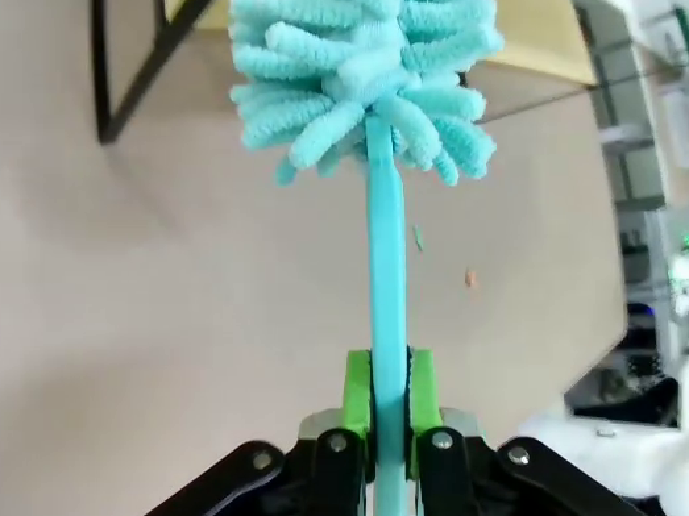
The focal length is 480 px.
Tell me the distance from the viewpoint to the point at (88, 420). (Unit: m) 0.275 meters from the camera.
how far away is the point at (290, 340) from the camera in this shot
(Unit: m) Roughly 0.372 meters from the viewpoint.
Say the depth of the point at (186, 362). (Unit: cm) I'd estimate 32.1 centimeters.
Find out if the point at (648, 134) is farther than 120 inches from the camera Nope
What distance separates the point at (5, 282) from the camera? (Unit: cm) Around 25.0 centimeters.
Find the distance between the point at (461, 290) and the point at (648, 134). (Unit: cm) roughly 136.6 centimeters
